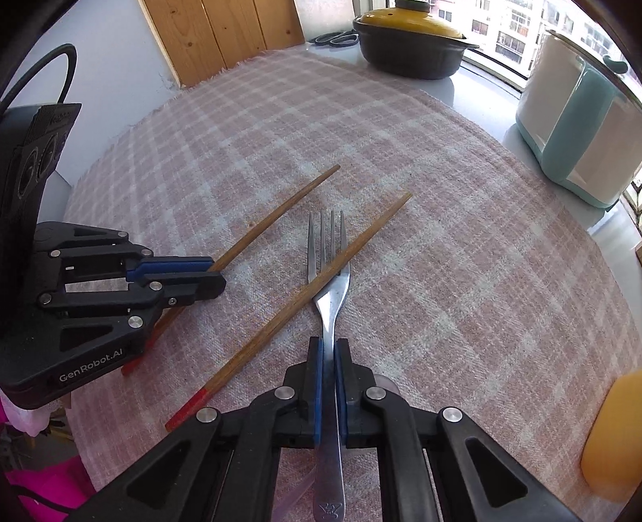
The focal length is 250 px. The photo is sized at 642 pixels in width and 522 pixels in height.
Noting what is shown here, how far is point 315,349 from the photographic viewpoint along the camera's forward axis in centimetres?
10.6

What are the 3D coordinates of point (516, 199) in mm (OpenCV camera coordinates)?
(160, -54, 155)

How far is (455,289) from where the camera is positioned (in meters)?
0.13

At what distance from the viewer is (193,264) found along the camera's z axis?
0.460ft

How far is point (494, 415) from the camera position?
0.10 meters

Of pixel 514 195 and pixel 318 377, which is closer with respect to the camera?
pixel 318 377

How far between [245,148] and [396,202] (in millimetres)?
149

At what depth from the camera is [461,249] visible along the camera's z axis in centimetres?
14.3

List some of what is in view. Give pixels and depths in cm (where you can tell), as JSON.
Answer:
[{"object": "yellow lid", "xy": [410, 21]}, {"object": "fork", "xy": [330, 298], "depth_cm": 13.7}, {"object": "white-and-teal appliance", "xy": [581, 130]}]

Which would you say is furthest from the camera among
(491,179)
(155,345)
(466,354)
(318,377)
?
(491,179)

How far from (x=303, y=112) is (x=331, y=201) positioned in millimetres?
133

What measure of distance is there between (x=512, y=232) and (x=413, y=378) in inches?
5.02

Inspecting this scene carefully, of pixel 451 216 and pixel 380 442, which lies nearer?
pixel 380 442

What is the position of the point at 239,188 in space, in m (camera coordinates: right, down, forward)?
(-0.065, -0.060, 0.189)

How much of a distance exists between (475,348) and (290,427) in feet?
0.36

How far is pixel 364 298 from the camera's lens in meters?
0.14

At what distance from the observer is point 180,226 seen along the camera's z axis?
0.18 m

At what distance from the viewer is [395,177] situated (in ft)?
0.57
